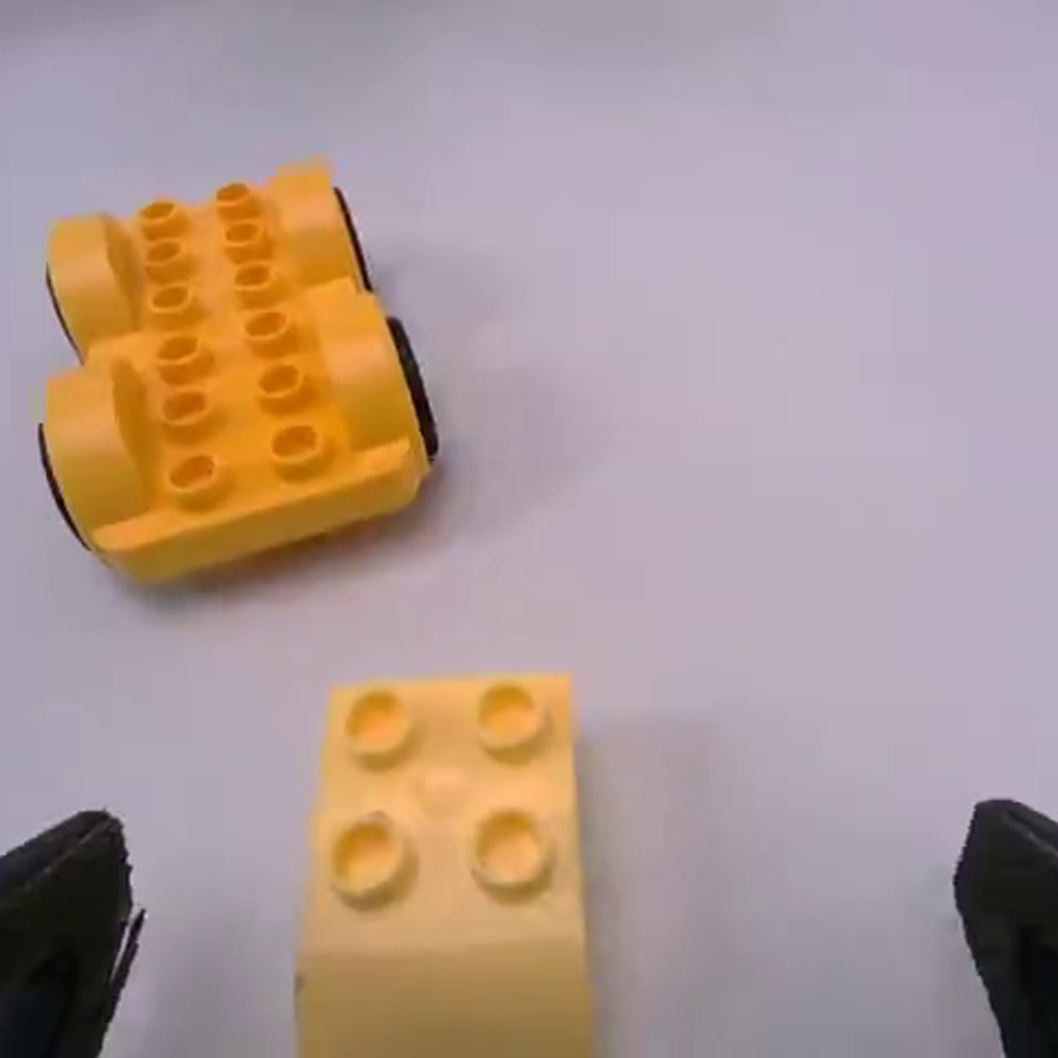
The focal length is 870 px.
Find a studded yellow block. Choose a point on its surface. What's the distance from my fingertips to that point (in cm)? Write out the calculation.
Where the fingertips would meet: pixel (549, 856), depth ≈ 9.5 cm
Studded yellow block: pixel (444, 893), depth ≈ 9.4 cm
Forward = object depth - fingertip depth = 9.4 - 9.5 = -0.1 cm
Right of the fingertips ≈ -1.1 cm
Down from the fingertips ≈ 0.4 cm
Straight-line distance = √(forward² + right² + down²) = √((-0.1)² + (-1.1)² + 0.4²) = 1.2 cm
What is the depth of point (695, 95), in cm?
25.2
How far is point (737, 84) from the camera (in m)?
0.256
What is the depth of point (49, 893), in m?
0.081
